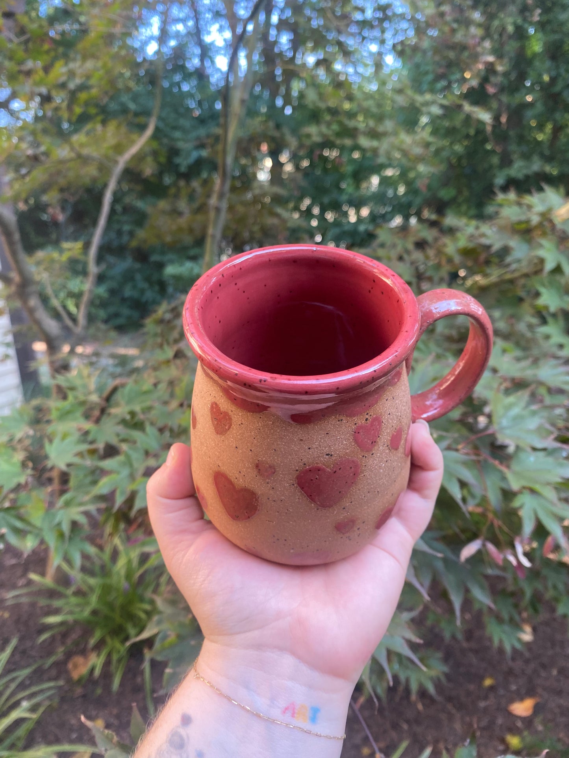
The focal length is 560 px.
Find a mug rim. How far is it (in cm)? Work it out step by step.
Position in the image: (310, 380)
Edges: (184, 331), (419, 331)
Size in pixels = 419 − 184 = 235 px
True size ≈ 8.0 cm
Distance = focal length × true size ÷ size in pixels = 560 × 8.0 ÷ 235 = 19.1 cm
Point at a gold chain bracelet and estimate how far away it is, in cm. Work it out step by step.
Position in the image: (262, 715)
Edges: (193, 677), (343, 739)
Size in pixels = √((343 − 193)² + (739 − 677)²) = 162 px
True size ≈ 7.1 cm
Distance = focal length × true size ÷ size in pixels = 560 × 7.1 ÷ 162 = 24.5 cm
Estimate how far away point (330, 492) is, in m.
0.206
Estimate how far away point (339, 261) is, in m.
0.242
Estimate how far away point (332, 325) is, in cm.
27.1
